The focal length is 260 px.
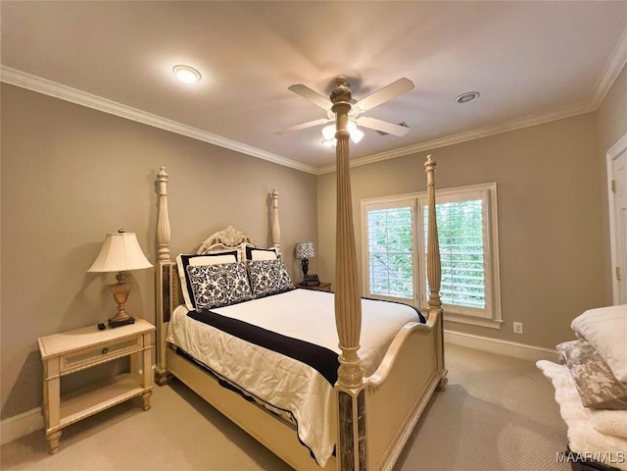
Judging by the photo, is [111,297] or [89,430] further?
[111,297]

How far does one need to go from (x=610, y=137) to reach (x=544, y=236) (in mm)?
1029

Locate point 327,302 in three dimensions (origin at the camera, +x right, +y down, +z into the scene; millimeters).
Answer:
(141, 665, 2580)

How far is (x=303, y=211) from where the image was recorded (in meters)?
4.46

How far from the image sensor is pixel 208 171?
3.15 meters

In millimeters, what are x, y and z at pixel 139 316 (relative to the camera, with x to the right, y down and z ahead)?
(-1701, 791, 2547)

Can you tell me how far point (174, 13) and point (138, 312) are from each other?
2.46 meters

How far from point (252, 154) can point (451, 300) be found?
328 cm

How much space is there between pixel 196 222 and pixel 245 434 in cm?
214

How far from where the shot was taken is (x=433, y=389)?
2.22m

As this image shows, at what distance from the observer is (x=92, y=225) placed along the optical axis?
2283 mm

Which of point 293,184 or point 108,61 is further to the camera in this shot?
point 293,184

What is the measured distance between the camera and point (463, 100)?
7.97 feet

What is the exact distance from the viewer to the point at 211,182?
318cm

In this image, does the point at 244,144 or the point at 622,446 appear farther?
the point at 244,144

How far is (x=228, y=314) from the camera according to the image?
7.29 feet

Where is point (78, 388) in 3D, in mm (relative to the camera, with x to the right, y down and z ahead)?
(-1959, 1272, 2174)

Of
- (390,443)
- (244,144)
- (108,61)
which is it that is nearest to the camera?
(390,443)

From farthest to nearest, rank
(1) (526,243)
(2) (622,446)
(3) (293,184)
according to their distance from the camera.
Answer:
(3) (293,184), (1) (526,243), (2) (622,446)

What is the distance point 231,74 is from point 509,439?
327 cm

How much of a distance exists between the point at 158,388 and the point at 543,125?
473 centimetres

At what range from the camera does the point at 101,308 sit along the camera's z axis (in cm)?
232

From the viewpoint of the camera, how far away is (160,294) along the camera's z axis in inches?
101
